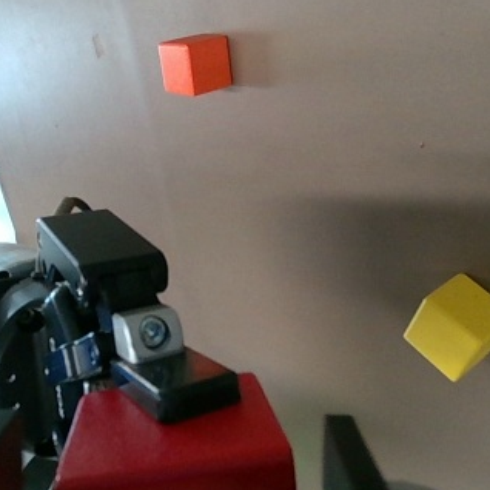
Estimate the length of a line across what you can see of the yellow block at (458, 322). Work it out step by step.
Real size ≈ 6.5 cm
Endpoints: (428, 358), (485, 292)
Size in the image = √((485 - 428)² + (358 - 292)²) = 87 px
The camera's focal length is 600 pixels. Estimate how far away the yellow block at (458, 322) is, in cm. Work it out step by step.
Distance from the camera = focal length × real size / size in the image = 600 × 6.5 / 87 = 44.8 cm
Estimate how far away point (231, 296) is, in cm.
74.2
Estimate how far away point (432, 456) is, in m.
0.55
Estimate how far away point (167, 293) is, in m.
0.89
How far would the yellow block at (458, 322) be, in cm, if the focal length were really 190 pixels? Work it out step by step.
Distance from the camera = focal length × real size / size in the image = 190 × 6.5 / 87 = 14.2 cm
